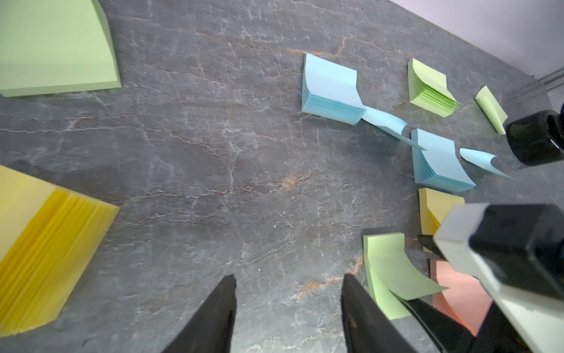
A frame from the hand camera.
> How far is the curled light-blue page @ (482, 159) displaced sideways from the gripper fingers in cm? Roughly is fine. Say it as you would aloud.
Right: thirty-three centimetres
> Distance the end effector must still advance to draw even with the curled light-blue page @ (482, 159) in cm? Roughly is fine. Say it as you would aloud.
Twenty-four centimetres
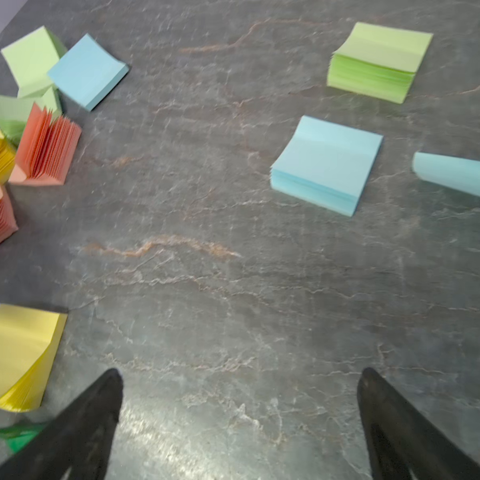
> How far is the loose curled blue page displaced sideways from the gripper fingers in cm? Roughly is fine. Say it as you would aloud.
Right: nineteen centimetres
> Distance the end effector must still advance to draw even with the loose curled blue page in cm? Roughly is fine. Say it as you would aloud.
Sixteen centimetres
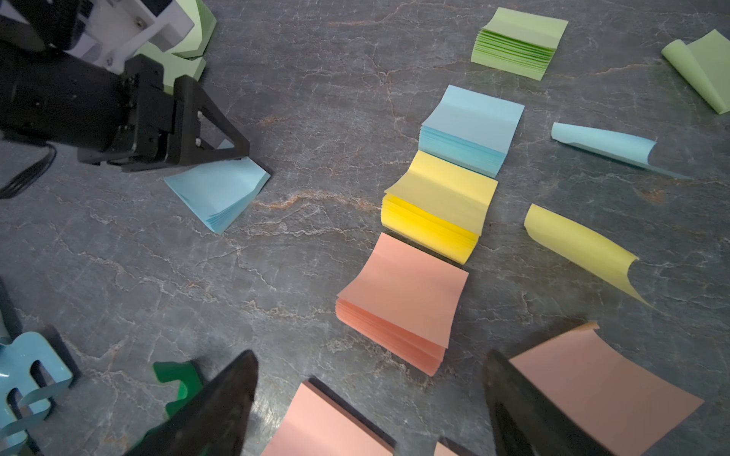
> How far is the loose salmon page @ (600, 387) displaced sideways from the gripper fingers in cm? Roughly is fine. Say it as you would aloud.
Right: fifteen centimetres
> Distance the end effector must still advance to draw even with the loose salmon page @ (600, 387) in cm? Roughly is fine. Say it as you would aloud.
Four centimetres
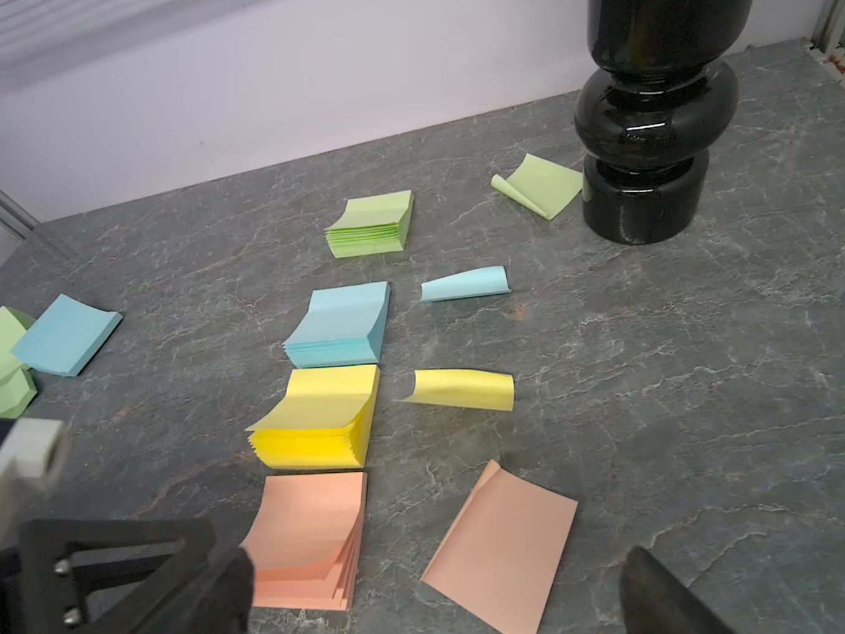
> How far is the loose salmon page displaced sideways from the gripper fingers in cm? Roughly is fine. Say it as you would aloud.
Right: four centimetres
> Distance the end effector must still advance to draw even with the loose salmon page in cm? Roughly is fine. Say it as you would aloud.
Ten centimetres
